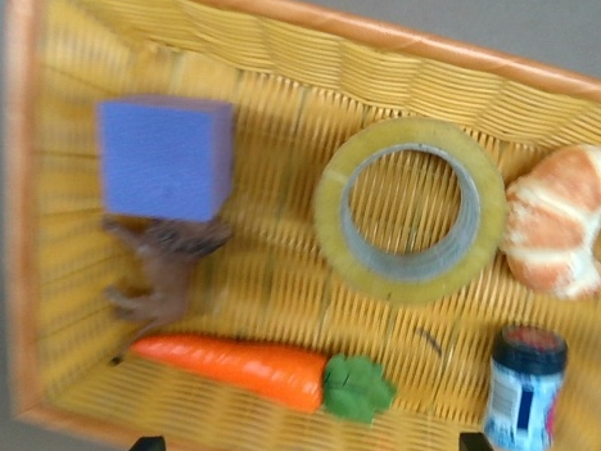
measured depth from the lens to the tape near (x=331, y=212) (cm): 29
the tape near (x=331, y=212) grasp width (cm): 11
